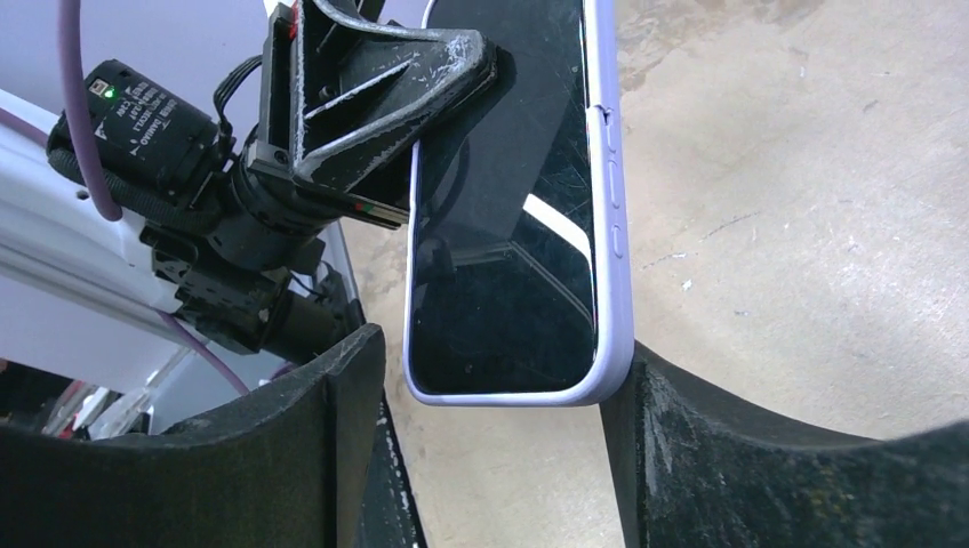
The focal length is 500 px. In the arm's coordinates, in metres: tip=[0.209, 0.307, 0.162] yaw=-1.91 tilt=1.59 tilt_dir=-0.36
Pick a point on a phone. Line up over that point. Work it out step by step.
Phone: at (519, 339)
Spot straight below the gripper: (488, 332)
Offset right in the image: about 0.021 m
Offset up in the image: about -0.017 m
Image right, in the arm's axes = (cos(yaw), sin(yaw)) = (cos(-1.91), sin(-1.91)) = (-0.333, -0.943)
Image up, in the arm's axes = (-sin(yaw), cos(yaw)) = (0.943, -0.333)
Move = offset right * image right + offset up * image up = 0.021 * (-0.333, -0.943) + (-0.017) * (0.943, -0.333) = (-0.023, -0.014) m
Goal = tip + move = (0.209, 0.307) + (-0.023, -0.014) = (0.186, 0.293) m
Distance to move = sqrt((-0.023)^2 + (-0.014)^2) = 0.027 m
Lined up before the move (within 0.02 m)? 0.027 >= 0.02, so no
